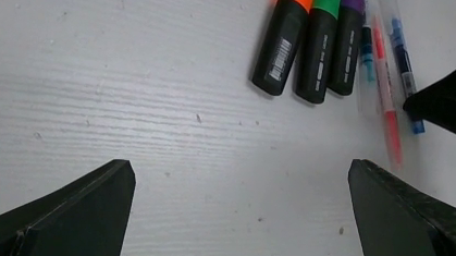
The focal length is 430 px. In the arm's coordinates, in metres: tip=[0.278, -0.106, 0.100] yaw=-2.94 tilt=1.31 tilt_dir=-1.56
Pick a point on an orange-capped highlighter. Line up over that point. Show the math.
Orange-capped highlighter: pixel (291, 12)
Where the gripper would land: (145, 206)
Error right in the picture ≈ 0.089 m
Error up in the picture ≈ 0.143 m
Picture right, in the arm's axes = (cos(yaw), sin(yaw)) = (cos(-2.94), sin(-2.94)) = (-0.980, -0.200)
Picture up, in the arm's axes = (-sin(yaw), cos(yaw)) = (0.200, -0.980)
Move = error right × picture right + error up × picture up = 0.089 × (-0.980, -0.200) + 0.143 × (0.200, -0.980) = (-0.059, -0.158) m
Goal = tip + move = (0.278, -0.106) + (-0.059, -0.158) = (0.219, -0.264) m
Distance to move = √((-0.059)² + (-0.158)²) = 0.169 m
Lined up before the move (within 0.02 m)? 0.169 ≥ 0.02, so no
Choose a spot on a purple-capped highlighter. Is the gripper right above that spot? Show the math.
Purple-capped highlighter: pixel (346, 49)
Where the gripper would land: (145, 206)
Error right in the picture ≈ 0.146 m
Error up in the picture ≈ 0.132 m
Picture right, in the arm's axes = (cos(yaw), sin(yaw)) = (cos(-2.94), sin(-2.94)) = (-0.980, -0.200)
Picture up, in the arm's axes = (-sin(yaw), cos(yaw)) = (0.200, -0.980)
Move = error right × picture right + error up × picture up = 0.146 × (-0.980, -0.200) + 0.132 × (0.200, -0.980) = (-0.117, -0.159) m
Goal = tip + move = (0.278, -0.106) + (-0.117, -0.159) = (0.161, -0.265) m
Distance to move = √((-0.117)² + (-0.159)²) = 0.197 m
Lined up (within 0.02 m)? 0.197 ≥ 0.02, so no
